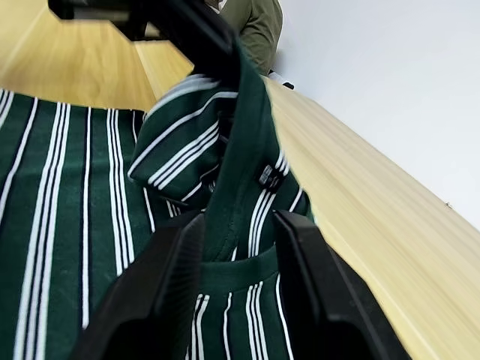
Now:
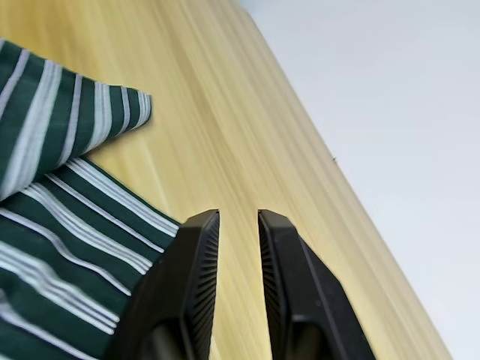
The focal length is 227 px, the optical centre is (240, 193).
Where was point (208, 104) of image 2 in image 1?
[337, 179]
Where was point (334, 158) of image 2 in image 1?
[446, 203]
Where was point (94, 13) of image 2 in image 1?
hidden
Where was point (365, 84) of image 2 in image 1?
[459, 127]
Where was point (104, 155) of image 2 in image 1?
hidden
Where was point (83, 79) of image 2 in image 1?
moved
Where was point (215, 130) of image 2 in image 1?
[354, 199]
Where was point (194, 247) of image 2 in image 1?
on the gripper
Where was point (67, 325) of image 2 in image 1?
on the gripper
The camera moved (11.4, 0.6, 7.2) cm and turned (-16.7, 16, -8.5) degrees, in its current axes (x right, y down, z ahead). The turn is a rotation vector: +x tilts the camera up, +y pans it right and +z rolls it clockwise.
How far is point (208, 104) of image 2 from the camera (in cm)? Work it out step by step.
In image 1: (337, 179)
Lens distortion: small
Without the rotation = (337, 179) rotated by (16.7, -16, 8.5) degrees = (277, 123)
Disparity in x = 277 - 208 = 69 px
Pixels from centre = 277 - 240 = 37 px
Depth = (focal length × move right - pixels from centre × move ahead) / disparity = (227 × 11.4 - 37 × 7.2) / 69 = (2587.8 - 266.4) / 69 = 2321.4 / 69 = 33.6 cm
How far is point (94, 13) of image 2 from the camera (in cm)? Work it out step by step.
In image 1: hidden, so can't triangulate
Depth by eye ≈ 25.4 cm
